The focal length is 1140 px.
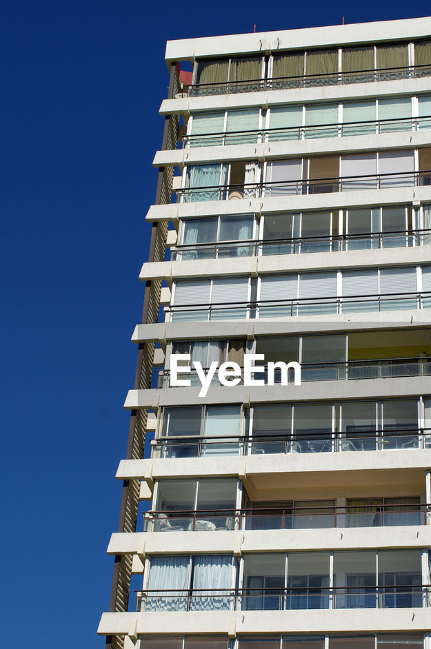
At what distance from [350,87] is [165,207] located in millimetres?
10443

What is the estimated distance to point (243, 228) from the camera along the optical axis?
166 ft

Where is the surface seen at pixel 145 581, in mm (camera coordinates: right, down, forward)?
(-2616, 9570, 41988)

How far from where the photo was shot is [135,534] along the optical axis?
42.7m

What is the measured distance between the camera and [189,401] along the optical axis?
1790 inches

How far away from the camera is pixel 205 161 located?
53164 mm

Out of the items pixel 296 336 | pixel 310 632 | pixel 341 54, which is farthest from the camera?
pixel 341 54

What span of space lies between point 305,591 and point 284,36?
28373 millimetres

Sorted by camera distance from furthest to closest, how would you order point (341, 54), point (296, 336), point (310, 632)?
point (341, 54)
point (296, 336)
point (310, 632)

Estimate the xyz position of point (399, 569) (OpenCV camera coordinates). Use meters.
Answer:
(6.61, 8.79, 40.47)

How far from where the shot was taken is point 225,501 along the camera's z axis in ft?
142

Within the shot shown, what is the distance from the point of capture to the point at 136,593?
41632mm

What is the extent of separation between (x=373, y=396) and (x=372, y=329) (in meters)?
3.39

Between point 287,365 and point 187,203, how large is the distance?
9.96 m

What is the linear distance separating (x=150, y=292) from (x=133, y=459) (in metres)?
8.65

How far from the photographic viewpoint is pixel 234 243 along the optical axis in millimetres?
50271

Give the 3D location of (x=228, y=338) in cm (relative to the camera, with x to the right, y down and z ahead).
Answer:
(54, 59, 4714)

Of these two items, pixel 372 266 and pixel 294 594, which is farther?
pixel 372 266

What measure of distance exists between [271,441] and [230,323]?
5711 mm

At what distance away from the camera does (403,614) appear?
3870cm

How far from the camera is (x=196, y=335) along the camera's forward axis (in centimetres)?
4734

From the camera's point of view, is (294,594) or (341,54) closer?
(294,594)

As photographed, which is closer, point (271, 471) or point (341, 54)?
point (271, 471)
